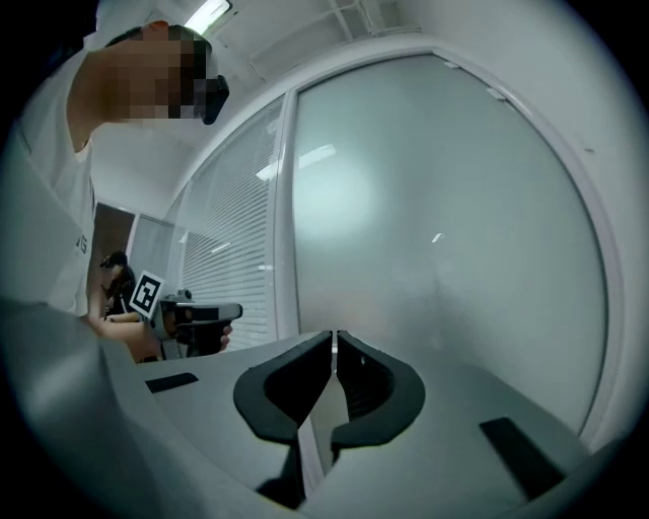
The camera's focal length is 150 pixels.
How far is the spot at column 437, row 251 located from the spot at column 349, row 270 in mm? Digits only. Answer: 186
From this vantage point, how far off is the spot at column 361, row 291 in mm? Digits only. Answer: 312
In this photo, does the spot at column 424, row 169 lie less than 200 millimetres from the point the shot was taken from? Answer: Nope
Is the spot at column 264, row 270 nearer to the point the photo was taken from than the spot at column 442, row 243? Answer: Nope
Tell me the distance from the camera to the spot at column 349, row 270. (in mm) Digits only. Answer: 334
